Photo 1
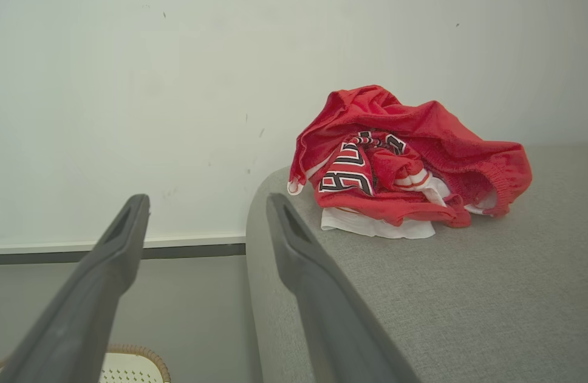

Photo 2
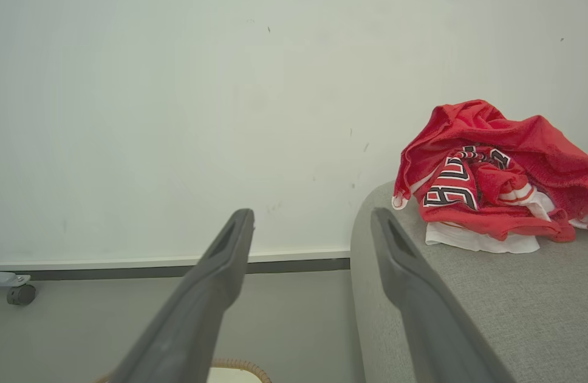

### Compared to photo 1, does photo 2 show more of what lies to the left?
Yes.

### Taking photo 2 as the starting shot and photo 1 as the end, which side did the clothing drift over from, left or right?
Right.

